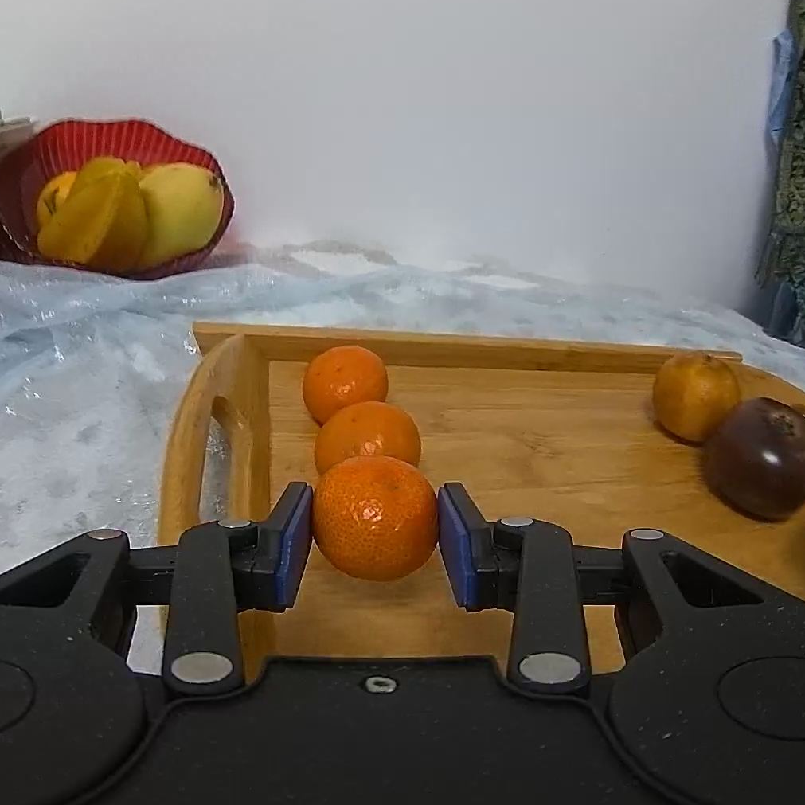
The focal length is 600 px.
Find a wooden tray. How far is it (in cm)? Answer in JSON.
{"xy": [548, 430], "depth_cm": 30.2}
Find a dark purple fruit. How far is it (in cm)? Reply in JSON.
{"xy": [764, 459], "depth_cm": 23.6}
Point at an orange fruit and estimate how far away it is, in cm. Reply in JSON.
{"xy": [371, 506], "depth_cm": 13.9}
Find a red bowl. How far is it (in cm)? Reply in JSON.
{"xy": [65, 142], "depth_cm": 48.8}
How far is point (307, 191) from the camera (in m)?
0.636
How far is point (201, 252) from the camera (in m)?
0.463
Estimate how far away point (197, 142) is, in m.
0.596
